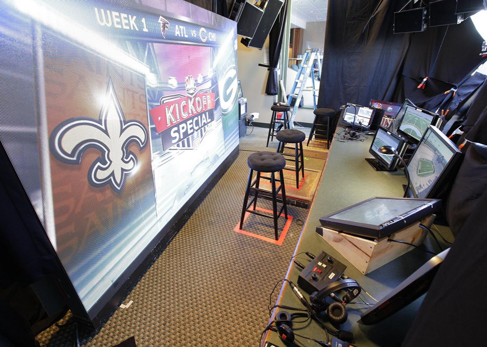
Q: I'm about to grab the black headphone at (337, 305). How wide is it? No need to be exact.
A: Approx. 15 cm
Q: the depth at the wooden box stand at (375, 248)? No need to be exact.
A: Approx. 93 cm
